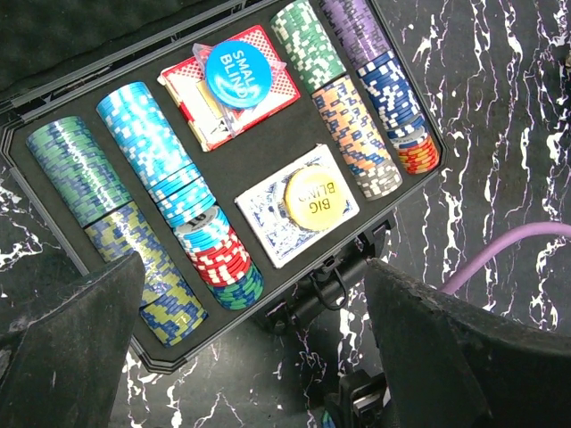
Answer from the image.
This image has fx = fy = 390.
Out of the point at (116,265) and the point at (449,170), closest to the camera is the point at (116,265).
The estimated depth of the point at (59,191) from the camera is 24.5 centimetres.
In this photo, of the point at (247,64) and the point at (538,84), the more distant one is the point at (538,84).
